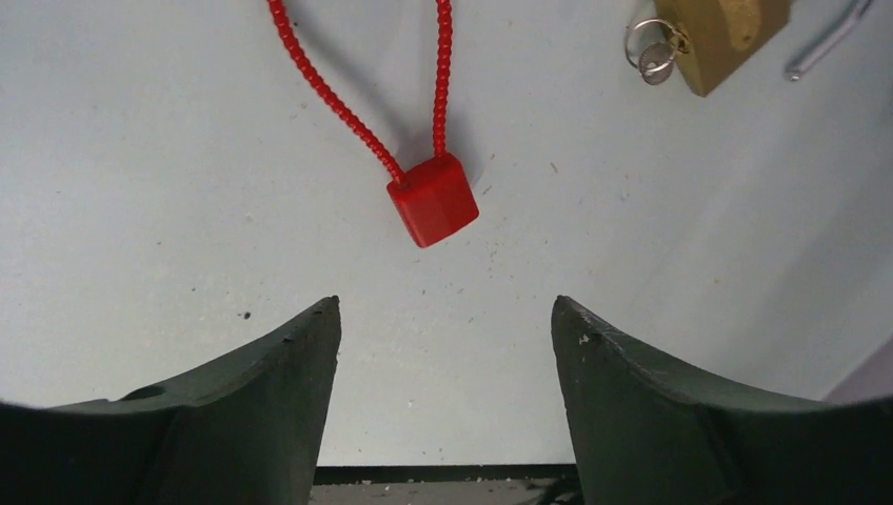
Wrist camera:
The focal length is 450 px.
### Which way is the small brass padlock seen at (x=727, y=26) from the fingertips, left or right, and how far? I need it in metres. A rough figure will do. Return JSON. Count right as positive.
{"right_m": 0.13}

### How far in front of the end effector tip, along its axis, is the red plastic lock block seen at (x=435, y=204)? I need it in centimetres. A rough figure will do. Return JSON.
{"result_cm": 6}

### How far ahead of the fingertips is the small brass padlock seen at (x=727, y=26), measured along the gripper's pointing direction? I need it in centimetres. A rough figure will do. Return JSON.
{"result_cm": 12}

